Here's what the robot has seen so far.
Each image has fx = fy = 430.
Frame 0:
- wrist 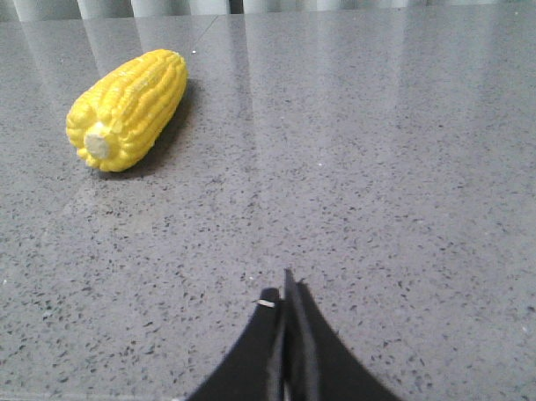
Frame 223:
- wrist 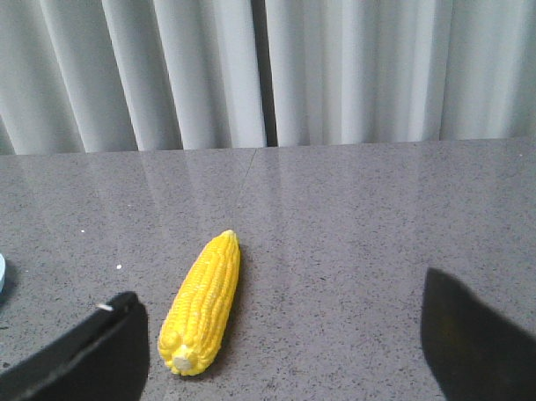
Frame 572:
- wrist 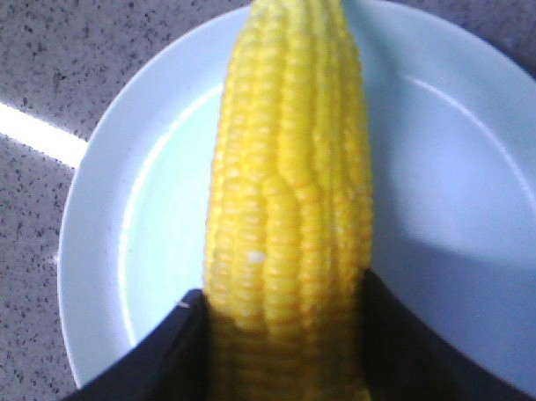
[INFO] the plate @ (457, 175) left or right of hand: right
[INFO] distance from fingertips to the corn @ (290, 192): 3.6 centimetres
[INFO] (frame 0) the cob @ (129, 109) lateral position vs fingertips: 9.4 centimetres left
